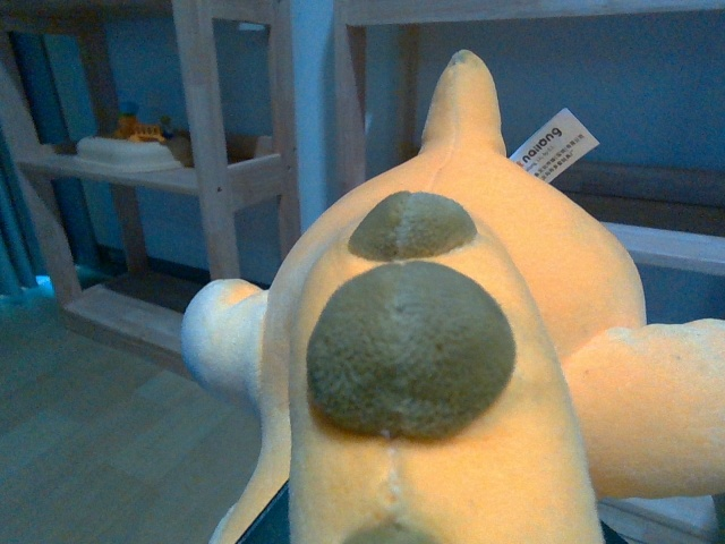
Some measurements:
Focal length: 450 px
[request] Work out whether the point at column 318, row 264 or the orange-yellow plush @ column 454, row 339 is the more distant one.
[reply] point at column 318, row 264
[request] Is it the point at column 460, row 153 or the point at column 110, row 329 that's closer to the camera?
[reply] point at column 460, row 153
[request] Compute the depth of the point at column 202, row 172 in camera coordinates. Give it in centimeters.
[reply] 74.7
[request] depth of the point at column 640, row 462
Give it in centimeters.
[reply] 9.4
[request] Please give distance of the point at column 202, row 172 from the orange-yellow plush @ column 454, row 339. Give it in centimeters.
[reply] 76.6
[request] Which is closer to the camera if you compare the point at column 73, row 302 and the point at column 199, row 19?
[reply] point at column 199, row 19
